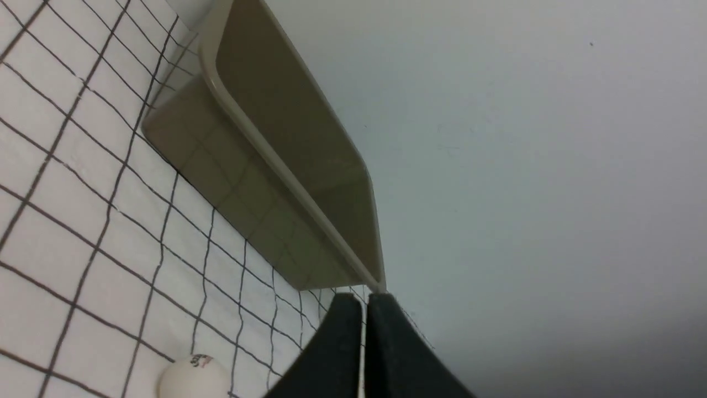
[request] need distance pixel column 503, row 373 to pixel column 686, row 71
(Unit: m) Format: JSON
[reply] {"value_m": 0.733}
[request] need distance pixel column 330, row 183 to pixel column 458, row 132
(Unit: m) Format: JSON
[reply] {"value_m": 0.180}
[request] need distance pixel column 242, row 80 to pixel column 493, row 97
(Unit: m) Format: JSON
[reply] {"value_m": 0.301}
